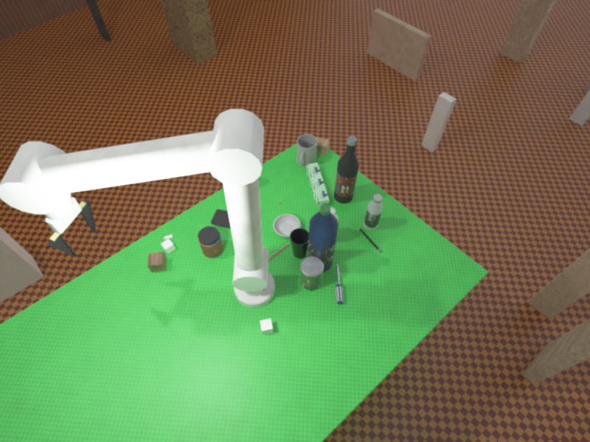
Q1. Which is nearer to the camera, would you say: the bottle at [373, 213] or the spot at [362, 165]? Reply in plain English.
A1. Should be the bottle at [373, 213].

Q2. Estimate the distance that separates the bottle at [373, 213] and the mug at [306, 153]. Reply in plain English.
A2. That's roughly 0.39m.

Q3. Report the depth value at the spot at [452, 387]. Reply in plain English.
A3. Maybe 1.75m.

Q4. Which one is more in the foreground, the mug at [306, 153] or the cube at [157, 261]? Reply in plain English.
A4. The cube is nearer.

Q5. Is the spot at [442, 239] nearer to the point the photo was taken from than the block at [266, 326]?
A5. no

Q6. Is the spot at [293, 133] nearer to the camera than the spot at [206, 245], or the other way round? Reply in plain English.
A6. The nearer one is the spot at [206, 245].

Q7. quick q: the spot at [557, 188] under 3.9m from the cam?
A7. yes

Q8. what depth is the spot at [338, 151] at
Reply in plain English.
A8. Roughly 2.59m from the viewpoint.

